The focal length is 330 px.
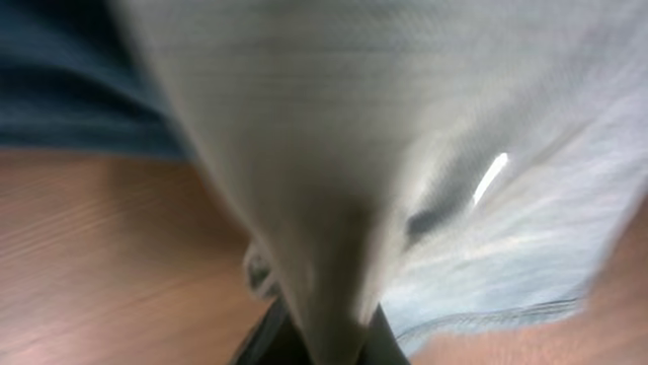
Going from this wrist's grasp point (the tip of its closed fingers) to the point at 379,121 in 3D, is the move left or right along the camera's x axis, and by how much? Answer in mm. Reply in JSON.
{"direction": "right", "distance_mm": 27}

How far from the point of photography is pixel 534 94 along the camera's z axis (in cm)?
16.2

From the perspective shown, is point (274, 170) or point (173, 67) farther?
point (274, 170)

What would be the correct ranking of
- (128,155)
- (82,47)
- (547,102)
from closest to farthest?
(82,47) < (128,155) < (547,102)

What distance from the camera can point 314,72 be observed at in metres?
0.140

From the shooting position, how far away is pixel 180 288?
16.7cm

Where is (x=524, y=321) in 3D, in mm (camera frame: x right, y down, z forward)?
(145, 100, 231)

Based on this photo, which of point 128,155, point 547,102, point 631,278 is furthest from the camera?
point 631,278

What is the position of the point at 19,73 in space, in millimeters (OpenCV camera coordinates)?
(-108, -39, 117)

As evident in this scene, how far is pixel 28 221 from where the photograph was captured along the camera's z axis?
0.141 meters

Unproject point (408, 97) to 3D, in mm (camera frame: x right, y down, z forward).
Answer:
(40, -39, 152)

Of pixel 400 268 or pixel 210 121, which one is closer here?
pixel 210 121

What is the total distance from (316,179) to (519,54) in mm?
112

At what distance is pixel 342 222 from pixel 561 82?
0.425 feet

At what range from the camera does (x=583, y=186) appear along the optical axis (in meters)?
0.192

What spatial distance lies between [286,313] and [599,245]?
0.790ft

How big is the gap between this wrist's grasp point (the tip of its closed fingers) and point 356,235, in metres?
0.081

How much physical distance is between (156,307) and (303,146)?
0.372 feet

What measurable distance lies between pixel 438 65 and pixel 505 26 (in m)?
0.034

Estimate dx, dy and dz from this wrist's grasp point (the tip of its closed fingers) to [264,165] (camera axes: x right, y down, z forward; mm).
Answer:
(-26, -42, 56)

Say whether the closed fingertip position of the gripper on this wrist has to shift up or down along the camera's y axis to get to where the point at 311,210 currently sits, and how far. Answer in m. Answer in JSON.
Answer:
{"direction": "up", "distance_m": 0.020}

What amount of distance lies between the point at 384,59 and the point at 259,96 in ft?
0.185

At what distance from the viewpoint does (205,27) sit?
124 millimetres

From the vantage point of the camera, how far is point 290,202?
160mm

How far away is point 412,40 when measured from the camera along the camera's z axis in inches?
5.56

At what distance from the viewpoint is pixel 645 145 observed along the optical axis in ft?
0.614

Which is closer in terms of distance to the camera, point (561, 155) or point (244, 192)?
point (244, 192)
